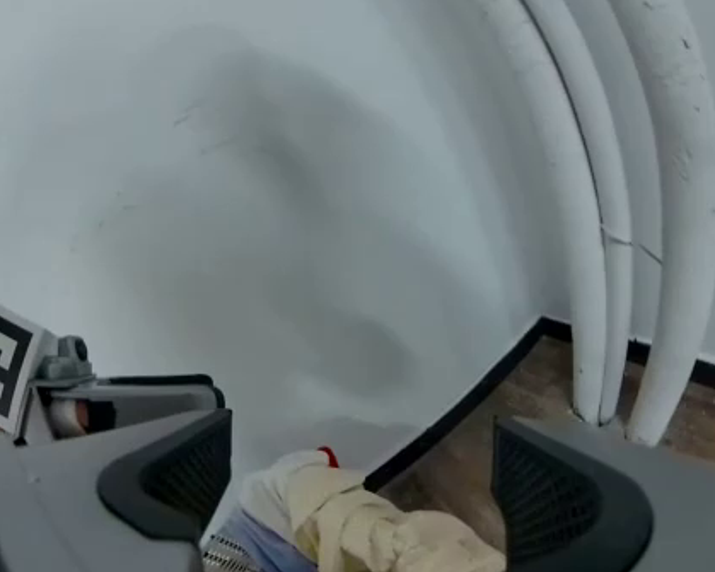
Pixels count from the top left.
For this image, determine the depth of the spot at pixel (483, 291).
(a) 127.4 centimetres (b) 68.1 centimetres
b
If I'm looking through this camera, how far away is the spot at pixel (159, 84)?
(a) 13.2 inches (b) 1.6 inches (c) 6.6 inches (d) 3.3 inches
a
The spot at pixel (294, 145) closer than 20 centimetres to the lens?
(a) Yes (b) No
b
